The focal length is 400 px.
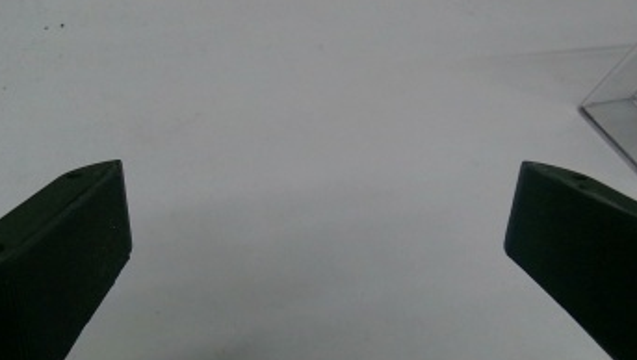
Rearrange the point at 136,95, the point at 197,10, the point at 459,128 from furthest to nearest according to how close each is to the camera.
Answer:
the point at 197,10 > the point at 459,128 > the point at 136,95

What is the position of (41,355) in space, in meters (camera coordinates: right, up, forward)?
(-0.044, -0.028, 0.061)

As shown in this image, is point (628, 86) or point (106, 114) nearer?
point (106, 114)

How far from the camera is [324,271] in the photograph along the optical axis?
0.503 ft

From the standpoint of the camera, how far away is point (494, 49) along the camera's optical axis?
0.26 m

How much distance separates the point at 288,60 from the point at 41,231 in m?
0.18

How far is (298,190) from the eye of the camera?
0.566 ft

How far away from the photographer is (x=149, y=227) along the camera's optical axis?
150 millimetres

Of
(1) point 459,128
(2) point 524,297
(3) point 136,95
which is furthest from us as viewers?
(1) point 459,128

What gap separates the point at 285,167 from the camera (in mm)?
178

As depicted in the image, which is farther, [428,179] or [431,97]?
[431,97]

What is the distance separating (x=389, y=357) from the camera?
0.14 metres

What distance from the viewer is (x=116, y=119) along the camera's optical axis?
6.91 inches

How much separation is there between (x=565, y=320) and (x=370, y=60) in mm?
157

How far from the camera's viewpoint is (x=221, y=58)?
21.3 centimetres

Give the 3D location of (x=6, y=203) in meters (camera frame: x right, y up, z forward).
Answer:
(-0.118, -0.009, 0.144)

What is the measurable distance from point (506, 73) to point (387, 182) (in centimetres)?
12.4

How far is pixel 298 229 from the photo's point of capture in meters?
0.16

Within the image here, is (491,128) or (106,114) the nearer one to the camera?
(106,114)

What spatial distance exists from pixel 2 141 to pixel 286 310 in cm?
13.6

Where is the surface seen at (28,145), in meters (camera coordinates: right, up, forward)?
(-0.121, 0.014, 0.159)

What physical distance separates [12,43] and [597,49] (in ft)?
1.16

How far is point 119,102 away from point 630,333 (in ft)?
0.63
